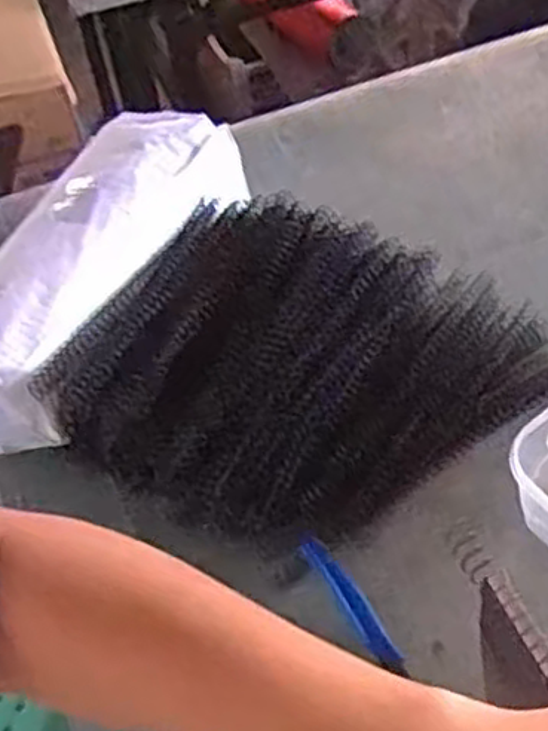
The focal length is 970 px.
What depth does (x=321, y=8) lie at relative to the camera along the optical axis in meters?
1.843

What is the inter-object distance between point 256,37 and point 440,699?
179.0 cm

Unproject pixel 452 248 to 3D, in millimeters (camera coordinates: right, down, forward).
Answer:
(134, -85, 728)

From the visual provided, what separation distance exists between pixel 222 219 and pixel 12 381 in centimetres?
19.1

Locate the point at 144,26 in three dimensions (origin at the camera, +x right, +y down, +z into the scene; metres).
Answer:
(-0.187, -0.511, 1.633)

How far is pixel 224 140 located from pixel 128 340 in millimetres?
201

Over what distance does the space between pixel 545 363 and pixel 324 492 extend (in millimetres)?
184

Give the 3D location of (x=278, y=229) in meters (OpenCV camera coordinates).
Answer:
(0.006, -0.089, 0.684)

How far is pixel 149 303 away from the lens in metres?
0.634

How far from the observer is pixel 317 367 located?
23.98 inches

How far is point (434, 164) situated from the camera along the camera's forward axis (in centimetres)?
82.1

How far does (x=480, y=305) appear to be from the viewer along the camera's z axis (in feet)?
2.201

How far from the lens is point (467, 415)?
620 mm

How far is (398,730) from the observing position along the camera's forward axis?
0.912 ft

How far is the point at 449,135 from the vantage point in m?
0.838

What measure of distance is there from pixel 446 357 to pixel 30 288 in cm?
26.2

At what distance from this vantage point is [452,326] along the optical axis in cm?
65.2
